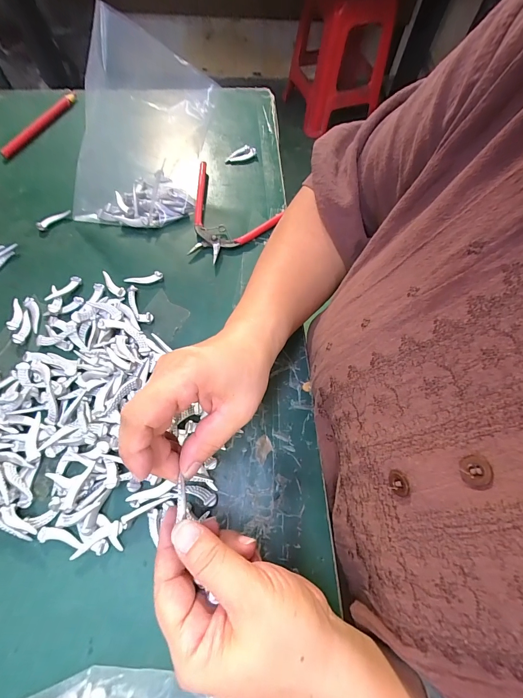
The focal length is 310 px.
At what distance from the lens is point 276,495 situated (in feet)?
0.830

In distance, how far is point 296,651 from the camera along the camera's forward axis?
150 millimetres

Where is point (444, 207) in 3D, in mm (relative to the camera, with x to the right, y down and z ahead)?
(100, -77, 170)

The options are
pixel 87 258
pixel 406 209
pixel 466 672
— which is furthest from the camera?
pixel 87 258

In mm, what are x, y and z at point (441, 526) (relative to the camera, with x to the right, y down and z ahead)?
(84, 83, 146)

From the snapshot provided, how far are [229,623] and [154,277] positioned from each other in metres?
0.288

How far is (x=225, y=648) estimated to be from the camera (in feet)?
0.492

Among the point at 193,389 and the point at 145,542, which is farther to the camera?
the point at 145,542

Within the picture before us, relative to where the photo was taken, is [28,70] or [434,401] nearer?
[434,401]

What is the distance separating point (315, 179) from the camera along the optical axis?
280 millimetres

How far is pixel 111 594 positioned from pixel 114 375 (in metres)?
0.163

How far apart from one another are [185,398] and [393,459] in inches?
4.74

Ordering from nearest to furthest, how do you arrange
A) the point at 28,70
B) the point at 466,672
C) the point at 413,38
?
1. the point at 466,672
2. the point at 28,70
3. the point at 413,38

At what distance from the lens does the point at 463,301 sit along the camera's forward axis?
158 millimetres

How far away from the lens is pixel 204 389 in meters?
0.189

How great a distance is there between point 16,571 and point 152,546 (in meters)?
0.100

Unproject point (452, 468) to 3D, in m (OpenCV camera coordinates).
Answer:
(0.091, 0.057, 0.149)

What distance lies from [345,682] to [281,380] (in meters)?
0.194

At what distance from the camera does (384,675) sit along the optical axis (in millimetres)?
168

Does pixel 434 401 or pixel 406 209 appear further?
pixel 406 209

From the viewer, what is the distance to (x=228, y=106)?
1.475 ft

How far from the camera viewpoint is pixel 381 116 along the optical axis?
0.255 metres
